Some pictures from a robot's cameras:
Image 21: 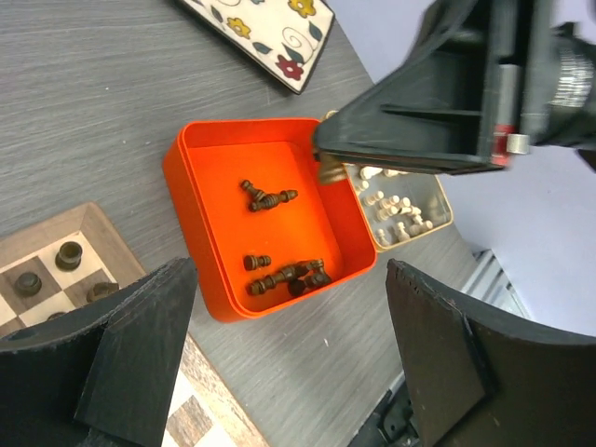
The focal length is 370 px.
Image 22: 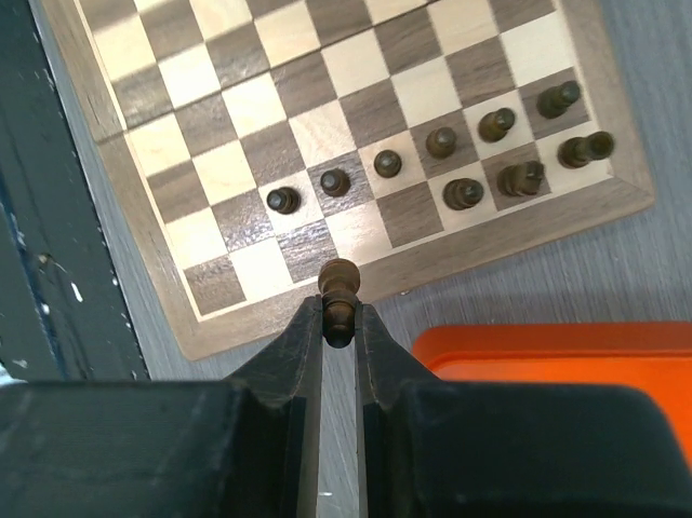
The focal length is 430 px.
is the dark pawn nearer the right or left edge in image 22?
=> Right.
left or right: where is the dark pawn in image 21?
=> Left.
